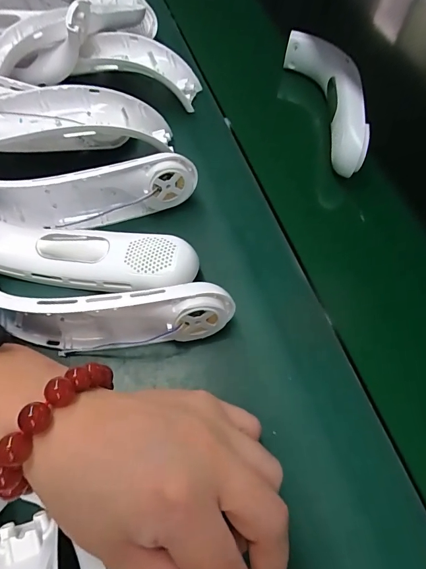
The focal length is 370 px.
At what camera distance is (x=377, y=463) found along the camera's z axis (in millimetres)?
241

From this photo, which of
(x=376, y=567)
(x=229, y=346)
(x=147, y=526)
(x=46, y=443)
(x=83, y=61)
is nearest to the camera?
(x=147, y=526)

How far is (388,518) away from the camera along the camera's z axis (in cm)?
22.4

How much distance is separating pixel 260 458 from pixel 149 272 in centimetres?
15.3

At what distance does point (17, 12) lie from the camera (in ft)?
1.392

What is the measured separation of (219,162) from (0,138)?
0.646ft

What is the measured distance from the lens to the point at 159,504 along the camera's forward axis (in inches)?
5.69

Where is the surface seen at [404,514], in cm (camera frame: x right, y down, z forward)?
(11.9, 14.3, 22.9)

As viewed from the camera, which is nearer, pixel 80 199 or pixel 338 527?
pixel 338 527

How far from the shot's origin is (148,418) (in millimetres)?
176

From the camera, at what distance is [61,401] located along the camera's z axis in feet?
0.587

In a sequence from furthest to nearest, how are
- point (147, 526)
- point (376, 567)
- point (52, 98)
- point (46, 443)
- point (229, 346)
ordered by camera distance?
point (52, 98) → point (229, 346) → point (376, 567) → point (46, 443) → point (147, 526)

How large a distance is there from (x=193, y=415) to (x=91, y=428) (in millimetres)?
48

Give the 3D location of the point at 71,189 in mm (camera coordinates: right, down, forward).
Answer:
(-115, -78, 300)

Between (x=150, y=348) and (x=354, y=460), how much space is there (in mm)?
160

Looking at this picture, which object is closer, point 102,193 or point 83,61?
point 102,193

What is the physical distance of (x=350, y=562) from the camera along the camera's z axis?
213mm

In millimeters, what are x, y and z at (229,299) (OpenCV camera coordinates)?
(11, 10, 260)

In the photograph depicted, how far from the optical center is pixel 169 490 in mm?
146

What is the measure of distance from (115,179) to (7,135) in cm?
9.6

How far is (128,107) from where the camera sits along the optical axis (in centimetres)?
33.4

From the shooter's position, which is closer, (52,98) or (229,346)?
(229,346)

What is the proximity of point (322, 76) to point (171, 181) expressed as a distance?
24.1 cm
